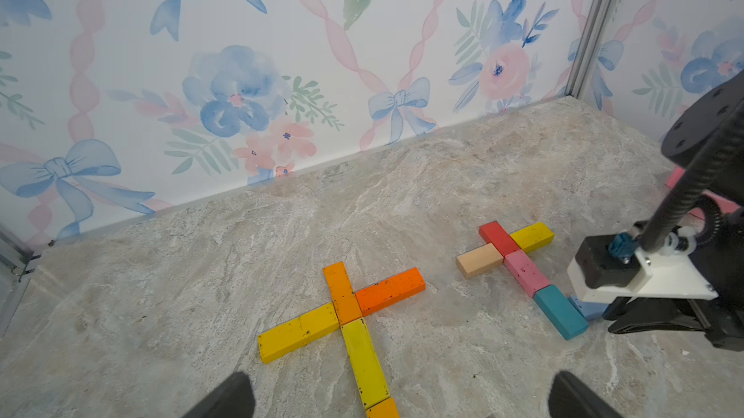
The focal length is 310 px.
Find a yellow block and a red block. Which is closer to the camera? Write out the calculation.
Yellow block: at (303, 330), depth ≈ 36.4 cm
Red block: at (494, 235), depth ≈ 46.2 cm
Compare the depths: 36.4 < 46.2
Closer: yellow block
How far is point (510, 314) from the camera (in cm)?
39.0
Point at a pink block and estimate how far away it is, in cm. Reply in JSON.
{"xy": [519, 263], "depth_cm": 42.7}
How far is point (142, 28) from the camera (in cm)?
42.4
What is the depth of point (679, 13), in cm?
60.7
